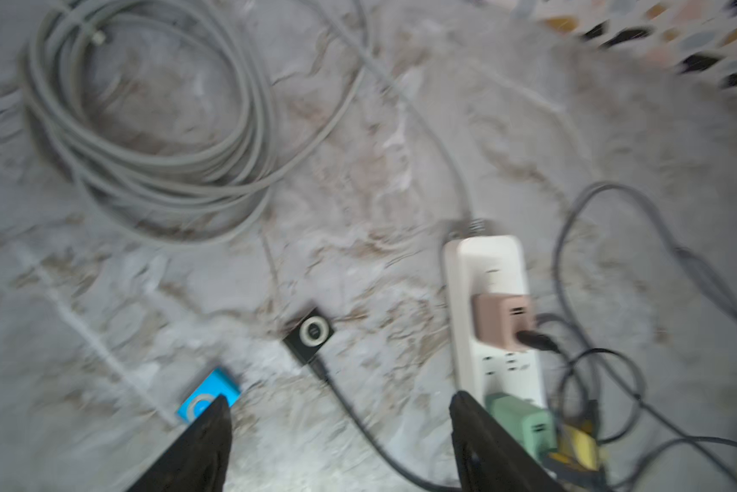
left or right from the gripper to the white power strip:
right
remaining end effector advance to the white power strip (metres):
0.184
